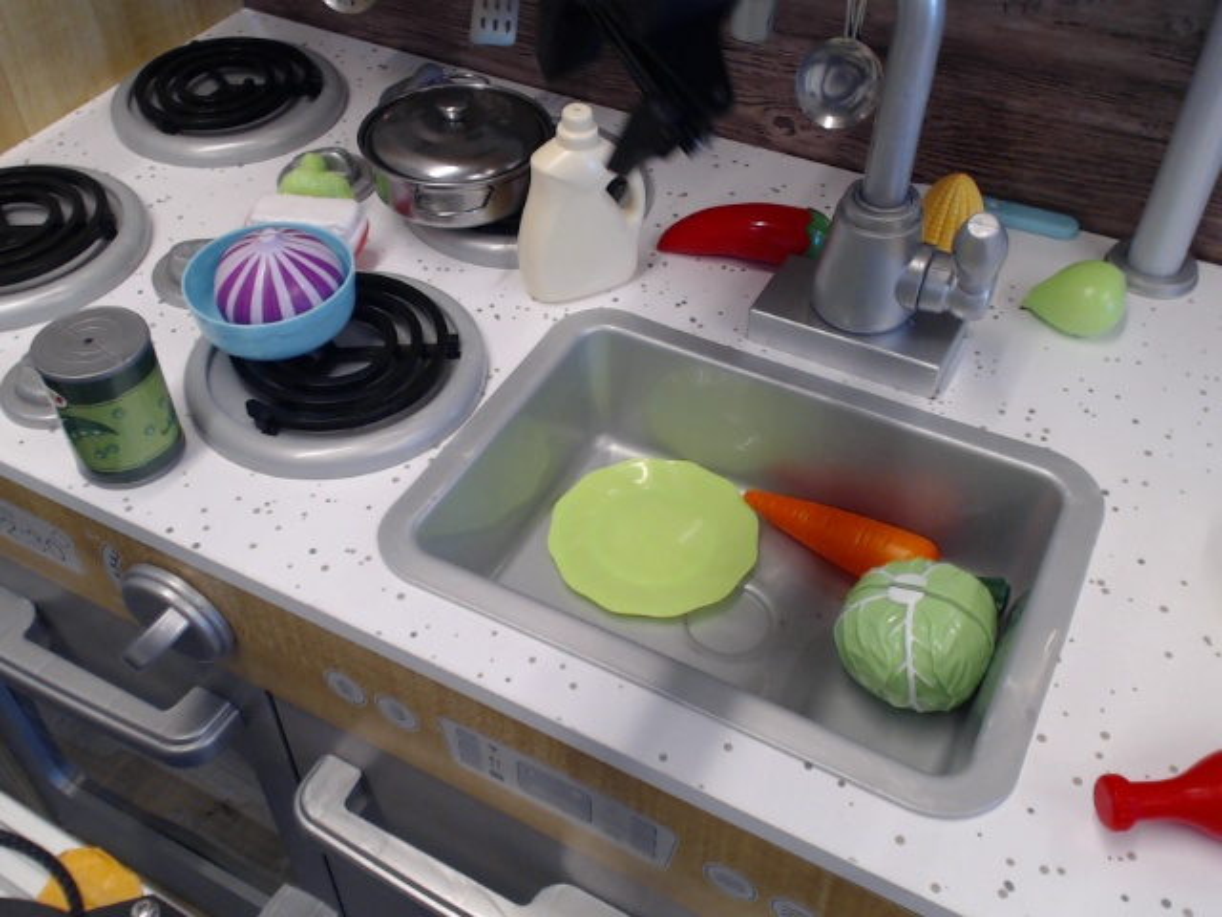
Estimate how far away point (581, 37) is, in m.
0.469
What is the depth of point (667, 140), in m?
0.431
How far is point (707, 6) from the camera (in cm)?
41.2
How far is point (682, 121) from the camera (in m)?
0.420
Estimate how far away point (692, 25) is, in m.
0.411
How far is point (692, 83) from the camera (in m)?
0.403
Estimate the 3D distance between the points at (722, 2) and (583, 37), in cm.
7.4
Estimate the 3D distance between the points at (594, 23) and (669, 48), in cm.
7.2
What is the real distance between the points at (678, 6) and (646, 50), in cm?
2.9
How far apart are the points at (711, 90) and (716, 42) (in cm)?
2.1
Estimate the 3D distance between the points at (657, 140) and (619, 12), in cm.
4.6
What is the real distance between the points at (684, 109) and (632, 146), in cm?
3.0
